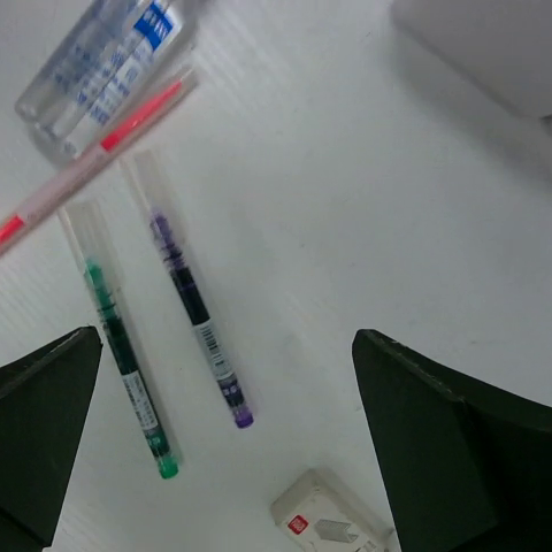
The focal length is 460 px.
Is the purple-inked pen located at (147, 173) closer to the right or left edge of the photo?
=> left
If the photo were flipped horizontally, which side would the green-inked pen located at (83, 219) be on, left or right?
=> right
